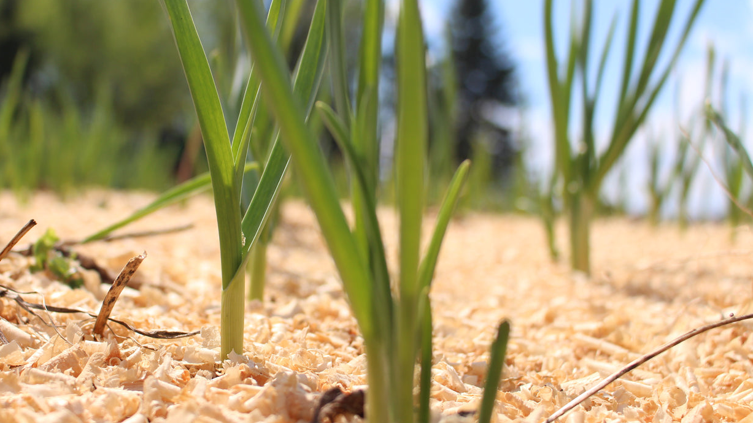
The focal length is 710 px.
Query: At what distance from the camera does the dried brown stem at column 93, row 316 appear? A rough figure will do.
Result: 30 centimeters.
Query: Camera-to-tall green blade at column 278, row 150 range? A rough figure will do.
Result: 29 centimeters.
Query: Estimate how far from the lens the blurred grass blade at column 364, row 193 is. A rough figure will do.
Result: 22 centimeters.
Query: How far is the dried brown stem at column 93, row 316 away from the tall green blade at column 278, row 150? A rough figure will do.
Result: 10 centimeters.
